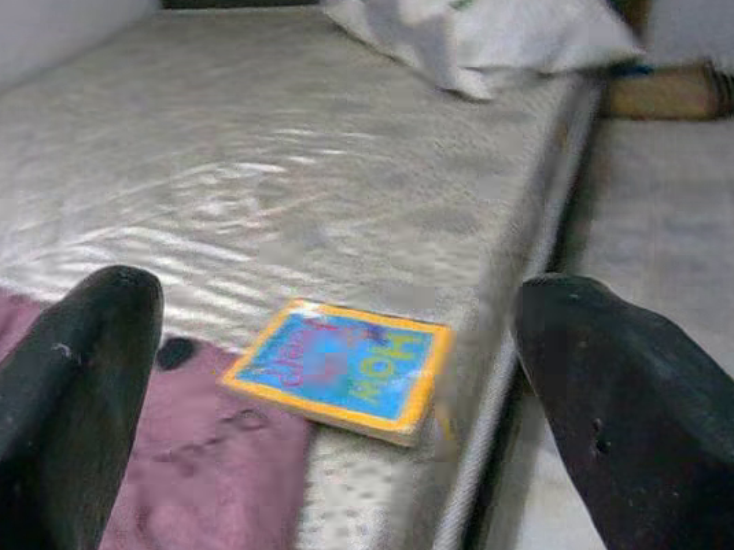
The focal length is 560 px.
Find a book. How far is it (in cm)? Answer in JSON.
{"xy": [350, 368], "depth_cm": 52.3}
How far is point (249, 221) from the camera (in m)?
0.78
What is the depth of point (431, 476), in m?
0.47
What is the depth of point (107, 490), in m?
0.08
